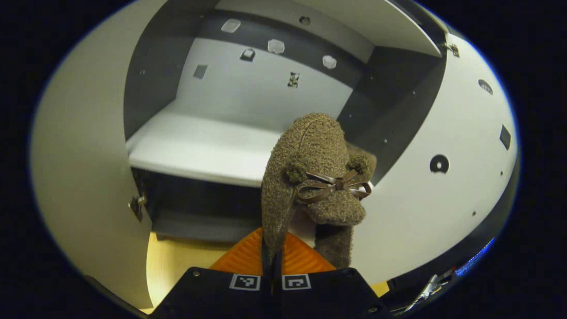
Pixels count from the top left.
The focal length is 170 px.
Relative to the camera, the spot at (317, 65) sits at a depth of 39 cm.
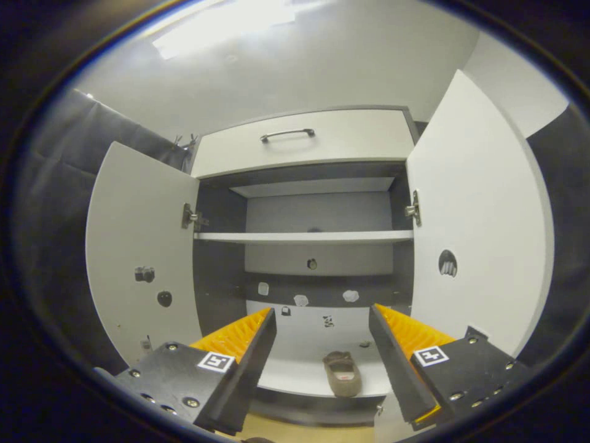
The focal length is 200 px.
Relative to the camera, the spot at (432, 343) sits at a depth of 7 cm.
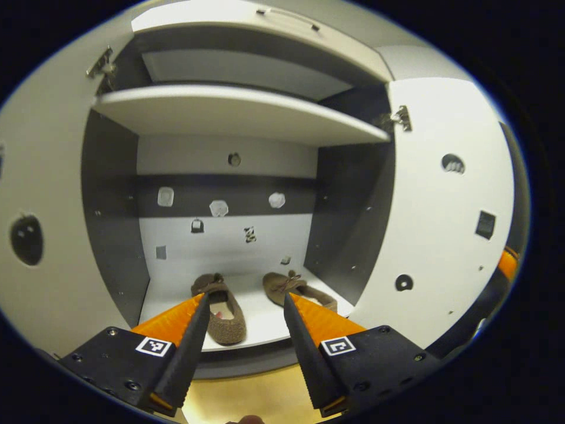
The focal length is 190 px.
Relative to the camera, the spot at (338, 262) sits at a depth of 48 cm.
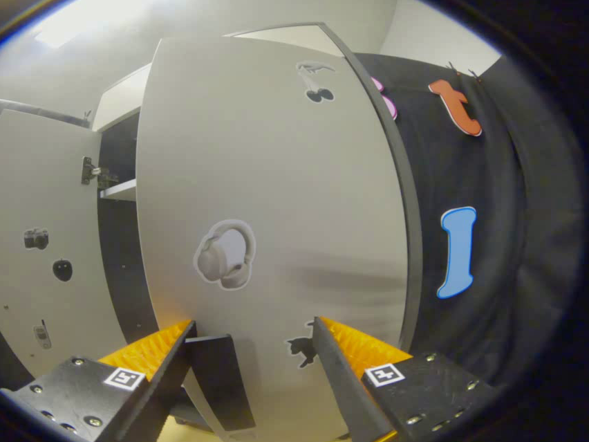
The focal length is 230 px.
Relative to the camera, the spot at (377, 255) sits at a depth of 17 cm.
